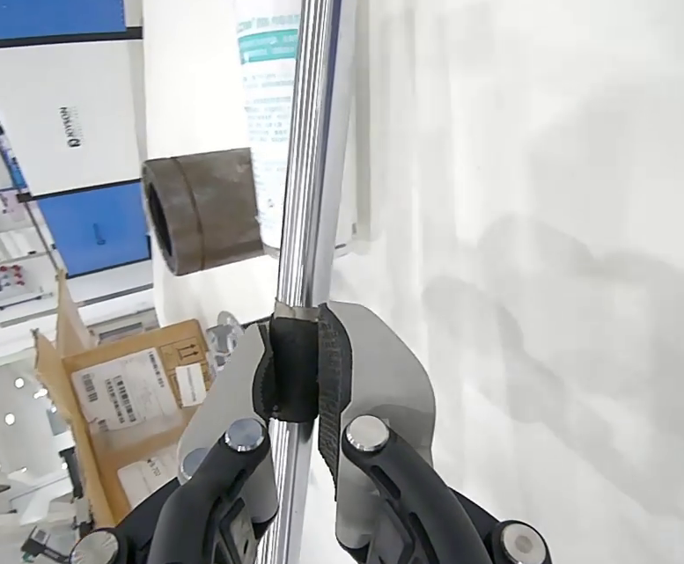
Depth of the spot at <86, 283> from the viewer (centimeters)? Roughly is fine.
About 464 cm.

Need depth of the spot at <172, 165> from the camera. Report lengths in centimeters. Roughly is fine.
Estimated at 18 cm.

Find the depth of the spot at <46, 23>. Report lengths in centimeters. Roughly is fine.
257 cm from the camera.

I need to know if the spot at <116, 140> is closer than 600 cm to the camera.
yes

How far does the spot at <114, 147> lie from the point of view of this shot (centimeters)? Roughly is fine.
Roughly 352 cm.

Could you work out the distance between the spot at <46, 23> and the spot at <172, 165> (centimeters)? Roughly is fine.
That's roughly 330 cm.

